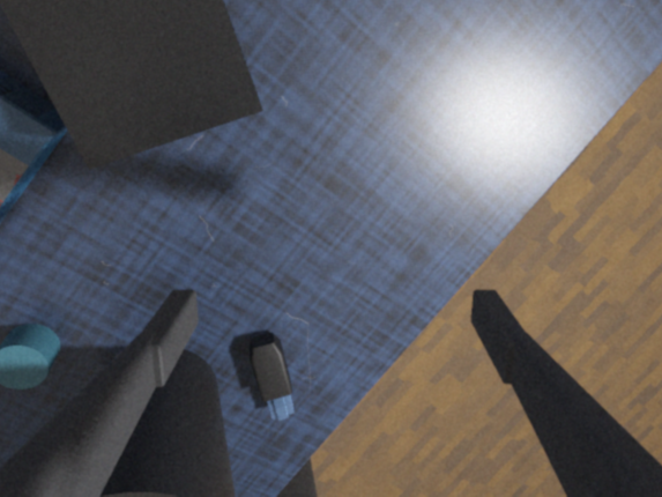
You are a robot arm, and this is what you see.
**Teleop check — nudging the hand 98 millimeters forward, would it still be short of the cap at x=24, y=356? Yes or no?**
No.

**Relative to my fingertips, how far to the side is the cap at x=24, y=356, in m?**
Left 0.132 meters.

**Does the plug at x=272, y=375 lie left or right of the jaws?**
Left.

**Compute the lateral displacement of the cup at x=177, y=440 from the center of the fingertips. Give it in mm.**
Left 58 millimeters.

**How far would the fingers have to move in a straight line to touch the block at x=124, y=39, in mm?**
99 millimeters.

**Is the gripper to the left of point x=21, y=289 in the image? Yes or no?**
No.

